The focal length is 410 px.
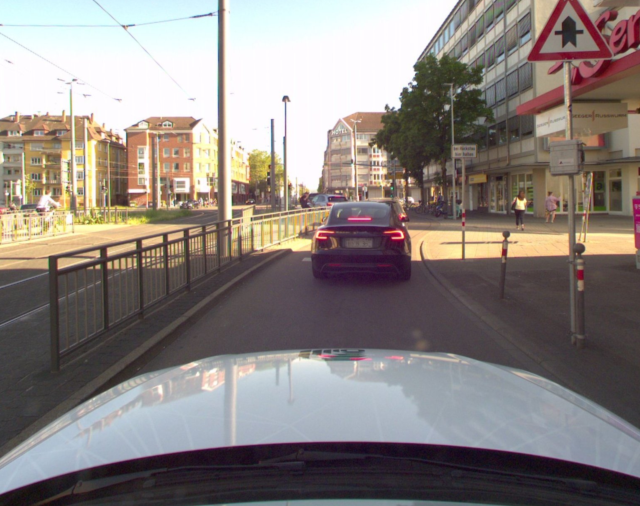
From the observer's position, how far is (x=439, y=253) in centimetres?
1037

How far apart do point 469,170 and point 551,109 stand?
2957cm

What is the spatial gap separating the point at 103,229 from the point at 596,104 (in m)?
19.7

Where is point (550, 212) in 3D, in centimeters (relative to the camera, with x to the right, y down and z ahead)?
(1237, -220, 2150)

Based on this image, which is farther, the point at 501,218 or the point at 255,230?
the point at 501,218

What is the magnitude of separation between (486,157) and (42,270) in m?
31.5

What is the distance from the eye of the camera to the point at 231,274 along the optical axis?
7.55 meters

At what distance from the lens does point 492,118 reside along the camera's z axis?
25919 millimetres

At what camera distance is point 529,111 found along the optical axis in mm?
8834

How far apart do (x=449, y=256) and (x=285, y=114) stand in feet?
21.9

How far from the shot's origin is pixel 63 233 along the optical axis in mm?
17120

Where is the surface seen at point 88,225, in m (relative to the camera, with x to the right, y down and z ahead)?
(-12.04, -1.47, 21.39)

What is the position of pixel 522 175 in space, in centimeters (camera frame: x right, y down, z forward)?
(1447, -545, 2818)

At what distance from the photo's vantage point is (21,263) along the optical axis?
30.5 feet

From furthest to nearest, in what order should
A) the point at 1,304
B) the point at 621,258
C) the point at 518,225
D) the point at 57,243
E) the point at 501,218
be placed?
1. the point at 501,218
2. the point at 518,225
3. the point at 57,243
4. the point at 621,258
5. the point at 1,304

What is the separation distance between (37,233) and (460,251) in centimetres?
1645

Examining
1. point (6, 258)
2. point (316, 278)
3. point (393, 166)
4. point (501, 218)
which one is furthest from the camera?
point (393, 166)

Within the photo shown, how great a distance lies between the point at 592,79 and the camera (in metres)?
6.50

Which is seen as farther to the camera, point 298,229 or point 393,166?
point 393,166

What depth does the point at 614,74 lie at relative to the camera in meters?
6.06

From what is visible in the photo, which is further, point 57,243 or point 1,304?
point 57,243

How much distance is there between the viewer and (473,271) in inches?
309

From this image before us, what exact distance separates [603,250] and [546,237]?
377 cm
